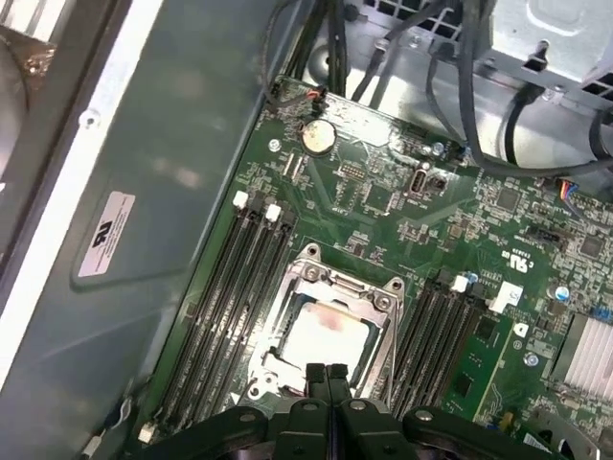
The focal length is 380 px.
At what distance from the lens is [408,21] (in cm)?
23.5

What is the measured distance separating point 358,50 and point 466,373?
21.4 centimetres

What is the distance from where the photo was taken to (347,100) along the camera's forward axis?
236 millimetres

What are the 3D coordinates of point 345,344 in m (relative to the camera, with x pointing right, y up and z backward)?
(0.024, -0.065, -0.225)

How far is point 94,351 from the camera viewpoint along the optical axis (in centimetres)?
15.3

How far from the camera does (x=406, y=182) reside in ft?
0.771

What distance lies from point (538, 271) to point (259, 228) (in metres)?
0.174

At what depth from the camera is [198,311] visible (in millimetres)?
232

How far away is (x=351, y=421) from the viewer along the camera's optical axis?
4.08 inches

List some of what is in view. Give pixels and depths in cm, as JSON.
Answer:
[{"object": "motherboard", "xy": [382, 201], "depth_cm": 23.5}, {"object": "cpu cover", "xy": [314, 274], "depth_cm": 22.8}]

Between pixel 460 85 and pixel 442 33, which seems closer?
pixel 460 85

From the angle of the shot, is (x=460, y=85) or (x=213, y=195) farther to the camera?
(x=213, y=195)

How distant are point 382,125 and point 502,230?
98 mm

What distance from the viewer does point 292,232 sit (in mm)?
235

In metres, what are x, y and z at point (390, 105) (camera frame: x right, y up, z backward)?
(0.057, 0.085, -0.250)

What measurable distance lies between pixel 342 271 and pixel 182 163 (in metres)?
0.116

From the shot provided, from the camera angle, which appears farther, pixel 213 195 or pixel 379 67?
pixel 379 67

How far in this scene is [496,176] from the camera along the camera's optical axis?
9.19 inches
